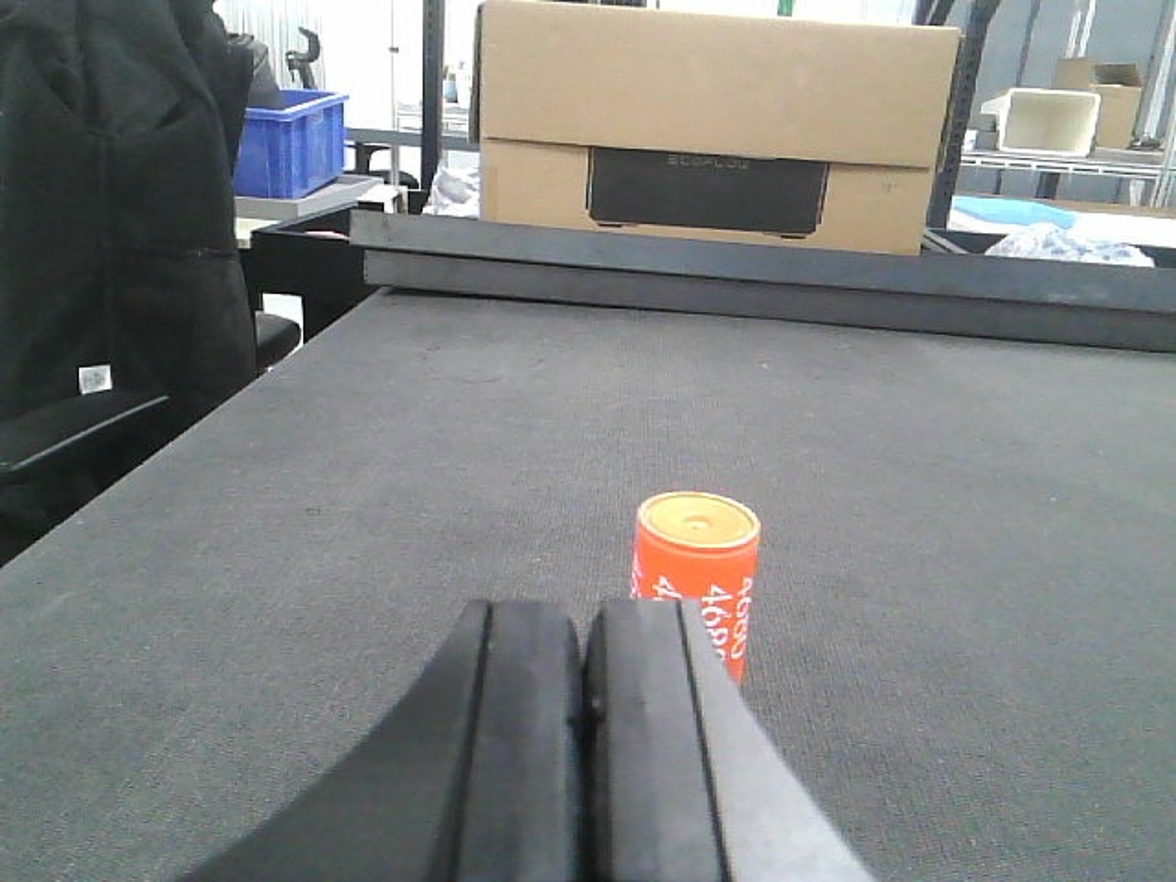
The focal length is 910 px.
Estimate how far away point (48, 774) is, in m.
0.307
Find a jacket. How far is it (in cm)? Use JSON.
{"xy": [113, 237], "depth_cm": 92.0}
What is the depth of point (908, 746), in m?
0.352
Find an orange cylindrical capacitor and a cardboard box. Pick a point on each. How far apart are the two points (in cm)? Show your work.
Orange cylindrical capacitor: pixel (697, 581), depth ≈ 32.5 cm
Cardboard box: pixel (717, 120), depth ≈ 93.6 cm
Difference in the image plane ≈ 36.7 cm
Depth difference = 93.6 − 32.5 = 61.1 cm
Straight-line distance = √(difference in the image plane² + depth difference²) = √(36.7² + 61.1²) = 71.3 cm
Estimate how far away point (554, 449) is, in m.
0.603
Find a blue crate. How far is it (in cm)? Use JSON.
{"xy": [289, 140], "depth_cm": 138.4}
